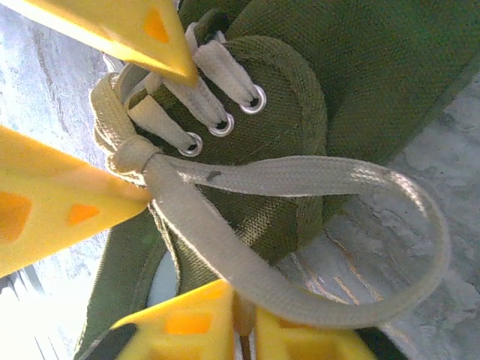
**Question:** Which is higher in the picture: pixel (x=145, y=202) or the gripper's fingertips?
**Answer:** Pixel (x=145, y=202)

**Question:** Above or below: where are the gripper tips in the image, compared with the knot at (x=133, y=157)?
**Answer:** Below

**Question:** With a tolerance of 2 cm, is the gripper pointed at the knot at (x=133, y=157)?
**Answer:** No

